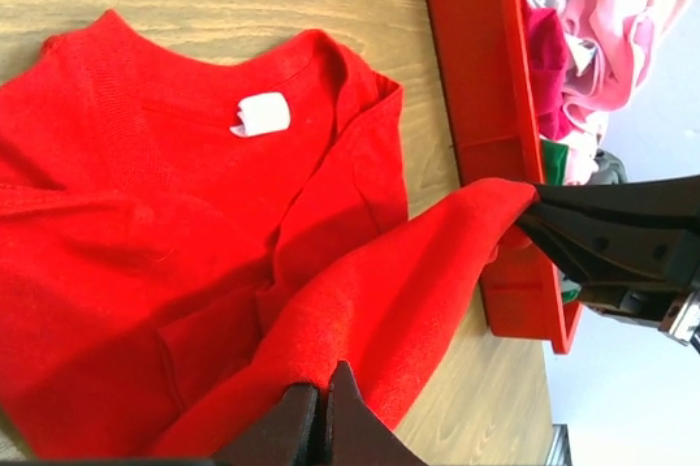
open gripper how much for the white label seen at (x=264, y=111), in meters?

0.017 meters.

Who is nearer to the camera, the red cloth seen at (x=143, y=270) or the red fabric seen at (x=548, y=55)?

The red cloth.

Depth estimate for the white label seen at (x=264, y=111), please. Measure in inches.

9.3 inches.

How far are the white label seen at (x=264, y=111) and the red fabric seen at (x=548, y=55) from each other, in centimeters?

27.6 centimeters.

